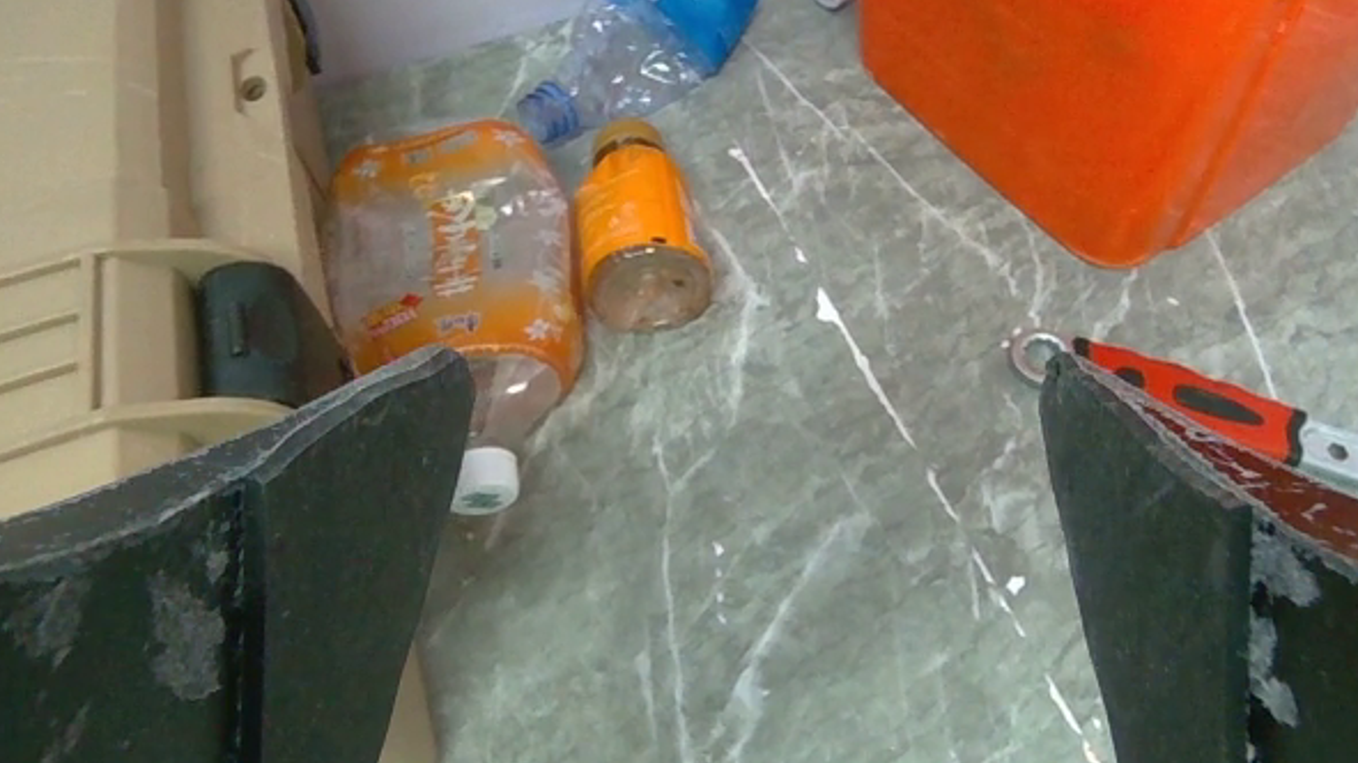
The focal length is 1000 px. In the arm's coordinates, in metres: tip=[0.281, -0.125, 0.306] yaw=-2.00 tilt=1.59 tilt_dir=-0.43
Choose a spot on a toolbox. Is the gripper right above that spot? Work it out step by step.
Toolbox: pixel (17, 155)
Where the gripper would land: below the picture
Error right in the picture ~ -0.221 m
Error up in the picture ~ 0.121 m
Picture right, in the arm's axes = (cos(yaw), sin(yaw)) = (cos(-2.00), sin(-2.00)) = (-0.416, -0.909)
Picture up, in the arm's axes = (-sin(yaw), cos(yaw)) = (0.909, -0.416)
Move = error right * picture right + error up * picture up = -0.221 * (-0.416, -0.909) + 0.121 * (0.909, -0.416) = (0.202, 0.151) m
New position = tip + move = (0.281, -0.125) + (0.202, 0.151) = (0.483, 0.026) m
Distance to move = sqrt(0.202**2 + 0.151**2) = 0.252 m
Lined up (within 0.02 m)? 0.252 >= 0.02, so no
